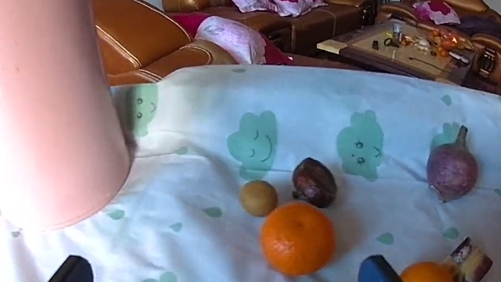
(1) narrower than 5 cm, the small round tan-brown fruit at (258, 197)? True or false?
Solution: true
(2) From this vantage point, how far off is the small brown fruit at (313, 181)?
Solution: 22.4 cm
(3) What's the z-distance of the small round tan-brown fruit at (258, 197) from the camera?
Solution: 22.6 cm
